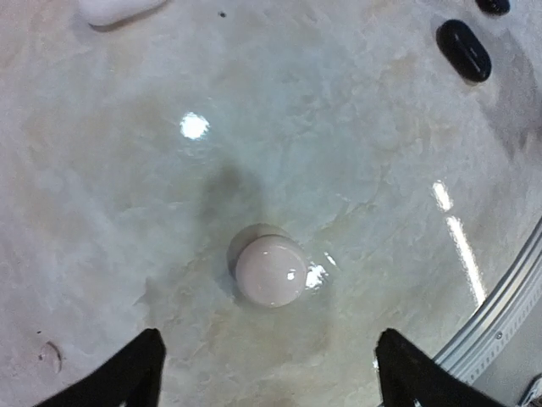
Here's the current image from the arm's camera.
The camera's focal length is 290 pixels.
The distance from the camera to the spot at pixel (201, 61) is 172 millimetres.
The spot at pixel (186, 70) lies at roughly 171 millimetres from the camera.
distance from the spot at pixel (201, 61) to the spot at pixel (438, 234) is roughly 237 millimetres
